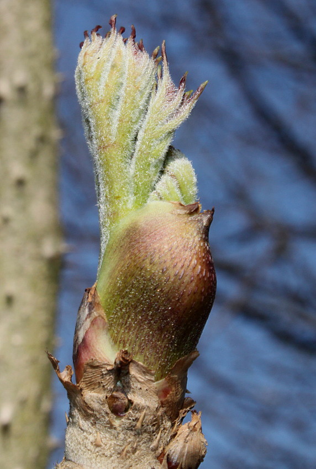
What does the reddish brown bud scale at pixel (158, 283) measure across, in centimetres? 1.6 centimetres
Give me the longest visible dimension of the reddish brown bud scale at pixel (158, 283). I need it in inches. 1.0 inches
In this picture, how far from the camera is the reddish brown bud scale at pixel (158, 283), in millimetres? 115 millimetres
